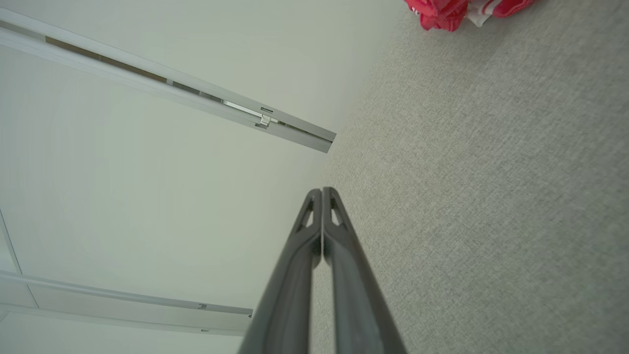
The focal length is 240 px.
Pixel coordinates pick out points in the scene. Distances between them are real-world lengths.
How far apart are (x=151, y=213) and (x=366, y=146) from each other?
2.804 ft

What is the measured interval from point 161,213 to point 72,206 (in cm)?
28.8

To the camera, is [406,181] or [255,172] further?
[255,172]

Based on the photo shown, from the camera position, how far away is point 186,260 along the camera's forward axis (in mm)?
993

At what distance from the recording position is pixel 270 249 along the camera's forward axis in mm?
1018

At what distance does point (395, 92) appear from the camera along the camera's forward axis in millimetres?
285

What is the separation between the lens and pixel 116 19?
548mm

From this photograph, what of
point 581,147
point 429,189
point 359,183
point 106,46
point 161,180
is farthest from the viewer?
point 161,180

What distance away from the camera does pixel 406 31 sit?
31.1 centimetres

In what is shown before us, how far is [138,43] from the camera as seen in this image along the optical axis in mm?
581

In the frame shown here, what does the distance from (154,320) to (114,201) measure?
667 mm

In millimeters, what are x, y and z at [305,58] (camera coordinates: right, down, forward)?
(-23, -316, 647)

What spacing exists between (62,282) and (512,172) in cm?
132.7

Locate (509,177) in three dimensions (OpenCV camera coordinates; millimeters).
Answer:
(118, 1, 144)

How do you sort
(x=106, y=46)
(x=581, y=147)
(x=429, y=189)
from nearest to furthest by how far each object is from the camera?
(x=581, y=147), (x=429, y=189), (x=106, y=46)

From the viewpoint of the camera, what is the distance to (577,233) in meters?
0.11

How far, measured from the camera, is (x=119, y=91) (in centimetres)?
63.1

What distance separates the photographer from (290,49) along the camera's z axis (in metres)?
0.63

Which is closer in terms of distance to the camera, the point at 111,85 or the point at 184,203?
the point at 111,85

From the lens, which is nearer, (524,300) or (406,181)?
(524,300)

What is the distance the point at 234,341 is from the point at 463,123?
4.447ft

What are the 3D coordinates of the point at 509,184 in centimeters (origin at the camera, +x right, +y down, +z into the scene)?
(11.7, 0.5, 14.3)

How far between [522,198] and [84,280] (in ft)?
4.23
